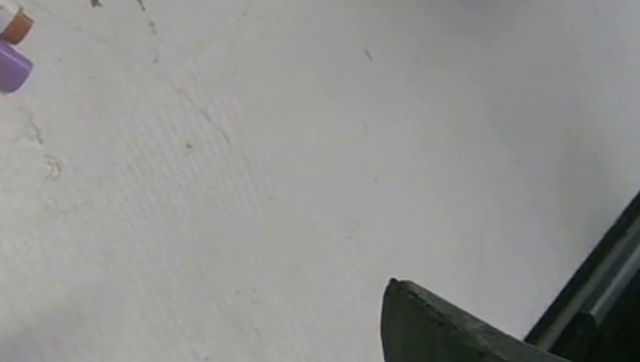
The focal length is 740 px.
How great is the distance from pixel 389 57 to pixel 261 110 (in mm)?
90

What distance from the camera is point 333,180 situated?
0.320m

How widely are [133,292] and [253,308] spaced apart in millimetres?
53

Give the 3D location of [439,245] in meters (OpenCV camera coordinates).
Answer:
(0.055, 0.031, 0.368)

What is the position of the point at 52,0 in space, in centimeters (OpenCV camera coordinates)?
(-8.7, -5.9, 23.3)

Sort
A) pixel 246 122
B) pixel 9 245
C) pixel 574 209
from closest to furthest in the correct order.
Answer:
pixel 9 245, pixel 246 122, pixel 574 209

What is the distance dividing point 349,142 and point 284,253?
0.065 metres

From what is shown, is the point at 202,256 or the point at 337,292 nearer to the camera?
the point at 202,256

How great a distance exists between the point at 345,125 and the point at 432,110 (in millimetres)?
66

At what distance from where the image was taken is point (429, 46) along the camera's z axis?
0.386m

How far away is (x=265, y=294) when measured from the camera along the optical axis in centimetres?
28.2

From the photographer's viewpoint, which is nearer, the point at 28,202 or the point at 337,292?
the point at 28,202

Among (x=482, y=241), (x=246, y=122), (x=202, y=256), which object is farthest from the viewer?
(x=482, y=241)

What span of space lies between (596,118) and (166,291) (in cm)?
34.9

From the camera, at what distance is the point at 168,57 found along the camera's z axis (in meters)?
0.266

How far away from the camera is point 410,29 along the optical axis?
1.235ft

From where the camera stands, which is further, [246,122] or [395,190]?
[395,190]

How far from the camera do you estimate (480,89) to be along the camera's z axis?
41.5 cm

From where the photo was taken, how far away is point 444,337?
12.0 cm

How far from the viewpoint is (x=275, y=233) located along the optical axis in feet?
0.955

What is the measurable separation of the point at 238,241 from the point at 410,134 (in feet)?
0.399

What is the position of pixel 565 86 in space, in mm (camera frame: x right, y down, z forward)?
(144, -56, 483)

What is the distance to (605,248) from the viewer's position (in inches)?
19.51
